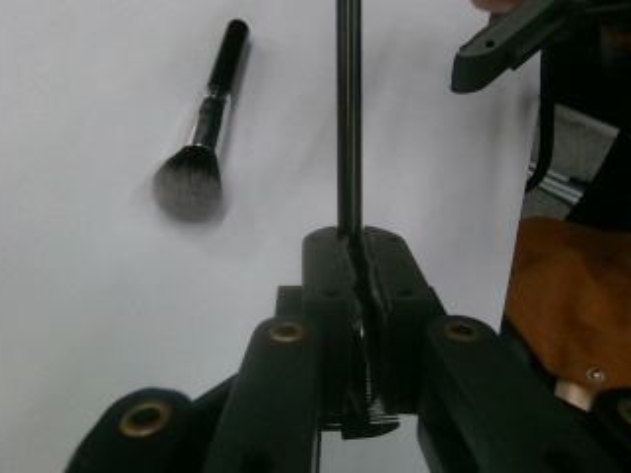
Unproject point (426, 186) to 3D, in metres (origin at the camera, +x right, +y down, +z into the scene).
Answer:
(0.070, -0.032, 0.269)

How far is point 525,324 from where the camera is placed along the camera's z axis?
29.3 centimetres

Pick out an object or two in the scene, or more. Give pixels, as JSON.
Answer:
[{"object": "stick", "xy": [346, 119]}]

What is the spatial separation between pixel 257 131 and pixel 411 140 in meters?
0.103

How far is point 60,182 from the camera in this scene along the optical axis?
21.8cm

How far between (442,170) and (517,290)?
0.109 metres

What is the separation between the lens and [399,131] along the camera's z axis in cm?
29.0

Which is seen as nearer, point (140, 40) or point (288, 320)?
point (288, 320)

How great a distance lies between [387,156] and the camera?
0.905 ft

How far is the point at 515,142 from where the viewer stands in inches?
12.16

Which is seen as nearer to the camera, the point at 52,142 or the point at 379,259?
the point at 379,259

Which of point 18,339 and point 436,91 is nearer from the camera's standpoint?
point 18,339

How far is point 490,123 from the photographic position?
0.315 meters

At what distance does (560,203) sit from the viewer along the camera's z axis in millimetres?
1352

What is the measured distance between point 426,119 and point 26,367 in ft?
0.893

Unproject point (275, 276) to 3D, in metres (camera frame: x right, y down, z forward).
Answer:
(-0.020, 0.020, 0.216)

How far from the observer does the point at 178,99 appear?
26.5cm

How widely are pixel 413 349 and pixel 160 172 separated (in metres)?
0.168
